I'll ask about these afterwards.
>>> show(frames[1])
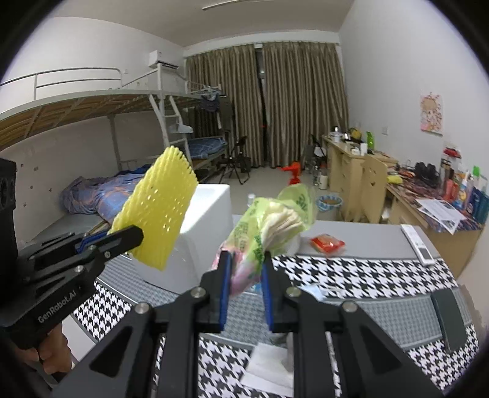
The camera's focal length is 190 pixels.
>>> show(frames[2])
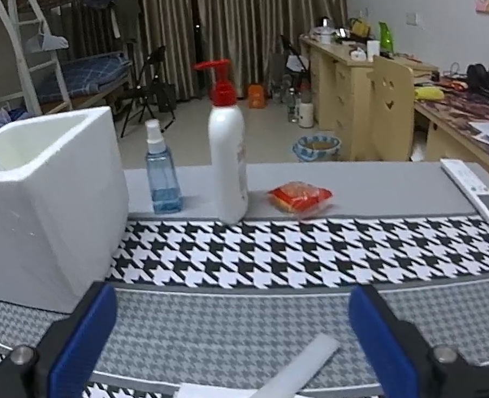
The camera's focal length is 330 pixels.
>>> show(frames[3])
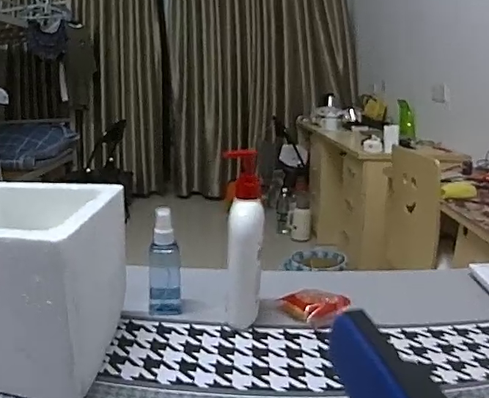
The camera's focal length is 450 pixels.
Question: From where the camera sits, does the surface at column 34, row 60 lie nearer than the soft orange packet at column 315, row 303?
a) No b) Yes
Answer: a

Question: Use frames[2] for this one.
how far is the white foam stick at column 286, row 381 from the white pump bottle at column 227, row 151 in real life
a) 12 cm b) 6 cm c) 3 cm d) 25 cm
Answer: d

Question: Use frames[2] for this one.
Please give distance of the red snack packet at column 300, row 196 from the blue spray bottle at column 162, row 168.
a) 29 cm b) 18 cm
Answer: b

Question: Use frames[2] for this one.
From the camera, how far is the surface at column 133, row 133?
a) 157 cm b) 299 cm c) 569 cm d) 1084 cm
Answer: b

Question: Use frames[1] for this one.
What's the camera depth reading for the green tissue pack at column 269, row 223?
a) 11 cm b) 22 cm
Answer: a

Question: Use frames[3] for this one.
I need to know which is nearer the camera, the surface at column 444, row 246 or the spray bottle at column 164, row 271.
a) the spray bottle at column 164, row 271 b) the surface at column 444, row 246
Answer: a

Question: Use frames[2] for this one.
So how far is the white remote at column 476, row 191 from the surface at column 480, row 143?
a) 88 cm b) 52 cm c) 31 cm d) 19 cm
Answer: c

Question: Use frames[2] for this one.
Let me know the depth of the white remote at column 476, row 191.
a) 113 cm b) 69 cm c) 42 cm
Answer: c

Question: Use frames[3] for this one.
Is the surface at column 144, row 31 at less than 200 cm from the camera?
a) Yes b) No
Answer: b

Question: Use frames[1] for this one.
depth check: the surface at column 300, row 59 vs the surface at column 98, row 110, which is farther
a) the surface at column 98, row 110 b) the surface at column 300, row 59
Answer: b

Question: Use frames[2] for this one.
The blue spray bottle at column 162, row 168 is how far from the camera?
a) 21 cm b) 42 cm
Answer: b

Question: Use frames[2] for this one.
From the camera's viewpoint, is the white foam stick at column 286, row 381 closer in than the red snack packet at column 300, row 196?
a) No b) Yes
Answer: b

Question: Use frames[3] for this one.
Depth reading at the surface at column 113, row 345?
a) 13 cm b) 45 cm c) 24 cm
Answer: b

